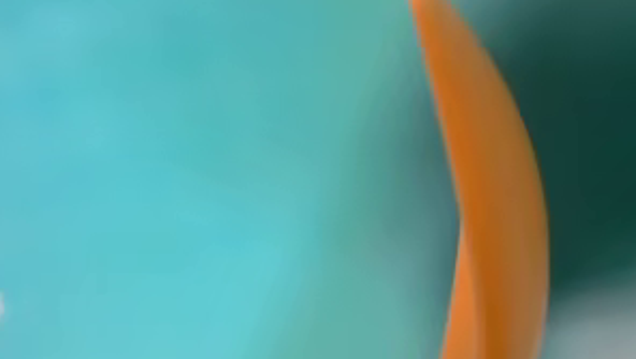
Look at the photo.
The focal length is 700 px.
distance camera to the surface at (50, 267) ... 0.171 m
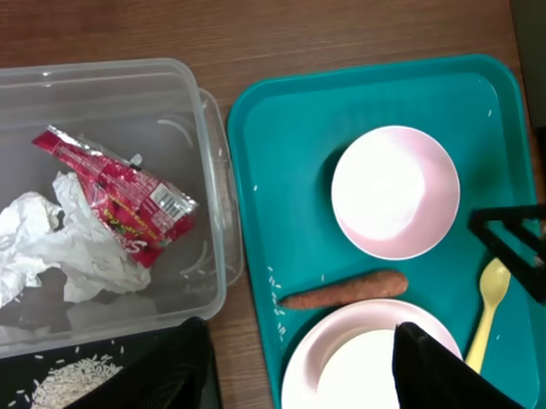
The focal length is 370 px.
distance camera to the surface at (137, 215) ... 0.330 m
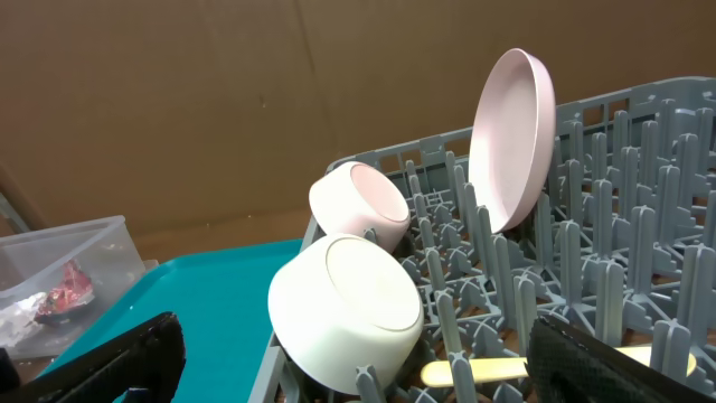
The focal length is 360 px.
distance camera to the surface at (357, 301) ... 0.238 m
